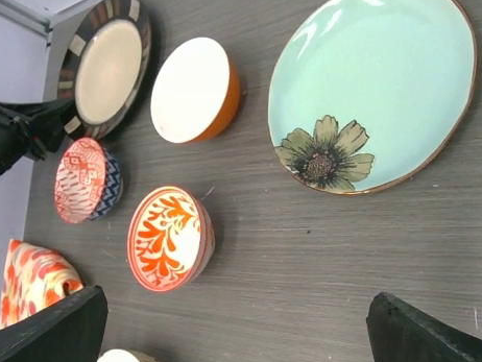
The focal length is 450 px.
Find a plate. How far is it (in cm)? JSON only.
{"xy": [370, 94], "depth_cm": 41.1}
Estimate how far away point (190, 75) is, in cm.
51.2
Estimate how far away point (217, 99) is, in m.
0.497
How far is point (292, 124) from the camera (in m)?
0.453
